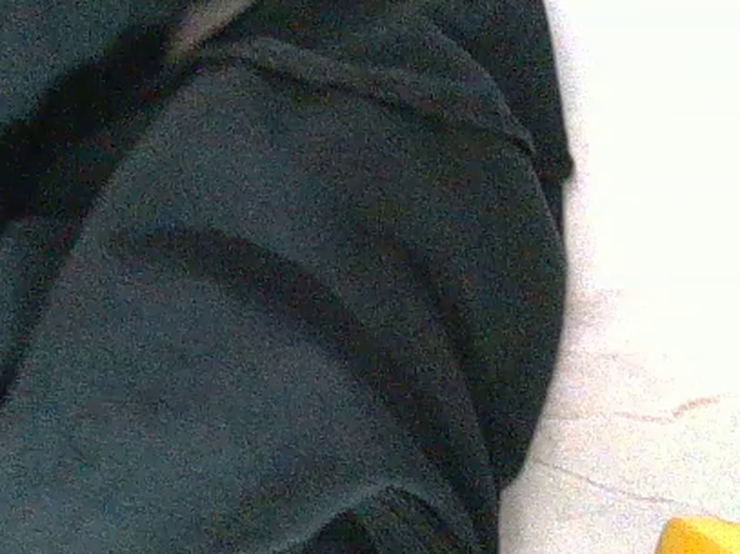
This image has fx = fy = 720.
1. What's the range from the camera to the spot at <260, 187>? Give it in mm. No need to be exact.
165 mm
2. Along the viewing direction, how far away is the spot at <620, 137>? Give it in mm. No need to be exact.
197 mm
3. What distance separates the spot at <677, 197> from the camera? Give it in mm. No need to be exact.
192 mm
